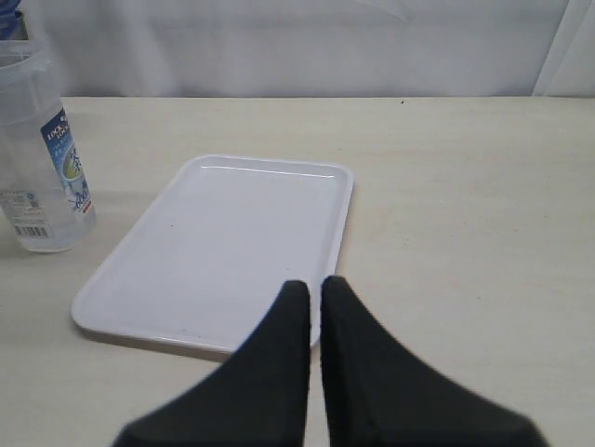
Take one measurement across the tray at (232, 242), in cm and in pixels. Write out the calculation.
Actual size ≈ 20.0 cm
Edge pixels: (127, 233), (335, 270)
Apparent size = √((335 - 127)² + (270 - 233)²) = 211 px
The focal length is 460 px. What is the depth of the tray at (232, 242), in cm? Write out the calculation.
Depth = focal length · actual size / apparent size = 460 · 20.0 / 211 = 43.6 cm
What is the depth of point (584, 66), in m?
0.658
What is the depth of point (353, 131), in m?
0.613
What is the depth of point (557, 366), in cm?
31.4
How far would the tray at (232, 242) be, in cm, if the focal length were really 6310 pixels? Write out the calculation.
Depth = focal length · actual size / apparent size = 6310 · 20.0 / 211 = 598.1 cm
